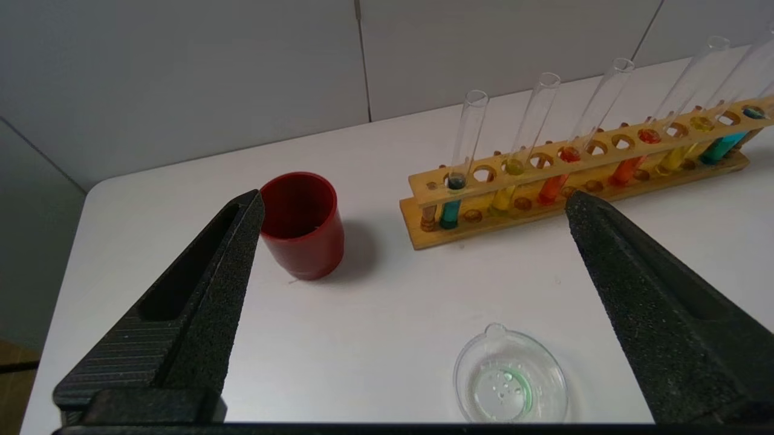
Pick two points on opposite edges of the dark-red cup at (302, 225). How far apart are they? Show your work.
True size ≈ 11.0 cm
Opposite edges: (302, 172), (302, 279)
Apparent size = 279 − 172 = 107 px
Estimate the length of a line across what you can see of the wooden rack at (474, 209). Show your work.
True size ≈ 39.1 cm
Opposite edges: (403, 215), (764, 127)
Apparent size = √((764 − 403)² + (215 − 127)²) = 372 px
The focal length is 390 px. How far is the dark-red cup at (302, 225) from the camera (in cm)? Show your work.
Depth = focal length × true size ÷ apparent size = 390 × 11.0 ÷ 107 = 40.1 cm
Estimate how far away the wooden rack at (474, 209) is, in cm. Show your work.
Depth = focal length × true size ÷ apparent size = 390 × 39.1 ÷ 372 = 41.0 cm
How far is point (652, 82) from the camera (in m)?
0.58
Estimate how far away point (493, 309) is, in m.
0.39
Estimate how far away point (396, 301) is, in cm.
40.3
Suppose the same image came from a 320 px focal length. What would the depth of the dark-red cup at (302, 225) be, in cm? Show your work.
Depth = focal length × true size ÷ apparent size = 320 × 11.0 ÷ 107 = 32.9 cm
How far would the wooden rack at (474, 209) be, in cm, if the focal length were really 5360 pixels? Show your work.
Depth = focal length × true size ÷ apparent size = 5360 × 39.1 ÷ 372 = 563.4 cm
